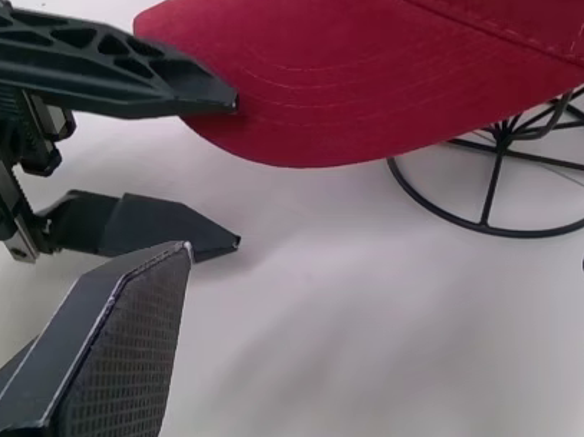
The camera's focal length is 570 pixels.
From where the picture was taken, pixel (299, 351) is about 232 mm away.
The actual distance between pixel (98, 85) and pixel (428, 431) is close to 162 mm.
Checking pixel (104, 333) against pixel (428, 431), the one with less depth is pixel (104, 333).
